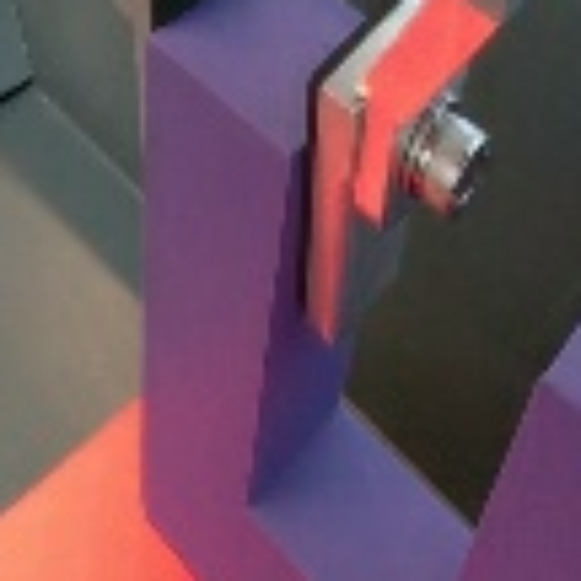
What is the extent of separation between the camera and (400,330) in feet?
1.031

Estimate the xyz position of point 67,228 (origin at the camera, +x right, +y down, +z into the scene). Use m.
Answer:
(-0.104, -0.022, 0.388)

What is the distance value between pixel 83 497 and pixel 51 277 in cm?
14.5

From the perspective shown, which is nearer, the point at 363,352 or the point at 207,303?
the point at 207,303

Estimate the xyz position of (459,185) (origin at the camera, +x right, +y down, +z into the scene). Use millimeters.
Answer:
(23, -10, 117)

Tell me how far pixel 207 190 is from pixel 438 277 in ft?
0.577

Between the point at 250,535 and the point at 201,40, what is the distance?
77 mm

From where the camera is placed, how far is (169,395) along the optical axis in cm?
16.8

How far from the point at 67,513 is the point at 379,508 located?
4.22 inches

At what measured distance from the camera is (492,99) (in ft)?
0.899

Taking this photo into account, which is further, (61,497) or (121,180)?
(121,180)

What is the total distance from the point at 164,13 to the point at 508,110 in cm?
16.3

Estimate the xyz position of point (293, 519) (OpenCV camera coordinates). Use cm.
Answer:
(0.0, 3.5, 16.9)

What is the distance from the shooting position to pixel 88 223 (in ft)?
1.283

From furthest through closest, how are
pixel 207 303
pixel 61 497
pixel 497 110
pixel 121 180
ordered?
pixel 121 180 > pixel 497 110 > pixel 61 497 > pixel 207 303

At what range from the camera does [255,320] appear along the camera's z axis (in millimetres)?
141

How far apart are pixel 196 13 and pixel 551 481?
7.6cm

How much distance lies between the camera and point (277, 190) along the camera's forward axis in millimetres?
125

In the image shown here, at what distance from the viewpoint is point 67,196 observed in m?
0.401

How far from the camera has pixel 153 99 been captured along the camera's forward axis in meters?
0.137

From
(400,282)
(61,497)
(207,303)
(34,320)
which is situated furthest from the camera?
(34,320)

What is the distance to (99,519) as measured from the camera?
0.781 feet

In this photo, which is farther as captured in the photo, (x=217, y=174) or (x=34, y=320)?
(x=34, y=320)
